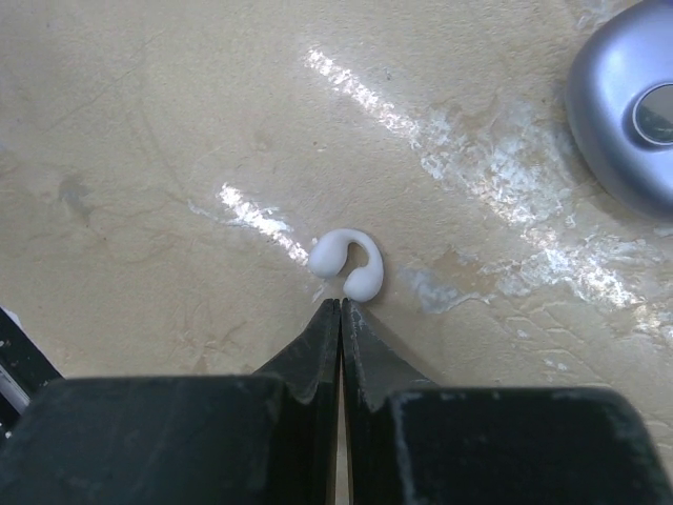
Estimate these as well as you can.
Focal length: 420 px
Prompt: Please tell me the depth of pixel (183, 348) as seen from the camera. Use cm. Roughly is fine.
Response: 17

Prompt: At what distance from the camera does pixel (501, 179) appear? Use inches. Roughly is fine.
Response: 6

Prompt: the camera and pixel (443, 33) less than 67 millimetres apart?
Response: no

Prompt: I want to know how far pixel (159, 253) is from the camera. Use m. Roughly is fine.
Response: 0.17

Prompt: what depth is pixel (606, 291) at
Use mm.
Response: 134

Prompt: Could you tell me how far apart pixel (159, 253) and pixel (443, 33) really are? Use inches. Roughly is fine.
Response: 6

